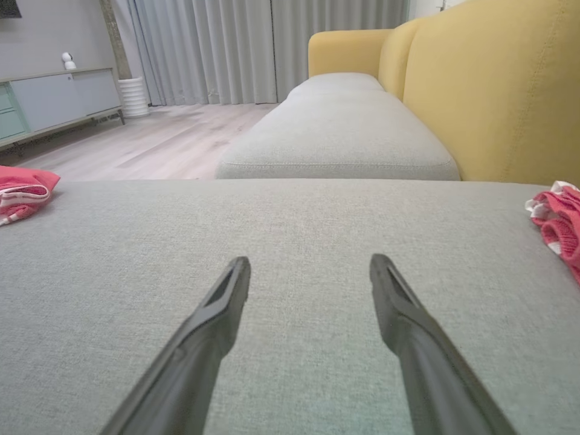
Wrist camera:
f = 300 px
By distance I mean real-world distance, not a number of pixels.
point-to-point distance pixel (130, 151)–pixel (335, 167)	194.6 cm
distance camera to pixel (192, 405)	6.2 cm
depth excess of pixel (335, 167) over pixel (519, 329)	46.4 cm
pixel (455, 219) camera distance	31.4 cm
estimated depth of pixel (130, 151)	214.4 cm
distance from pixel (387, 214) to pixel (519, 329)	16.9 cm
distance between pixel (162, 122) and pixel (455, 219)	320.0 cm
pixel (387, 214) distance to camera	32.9 cm
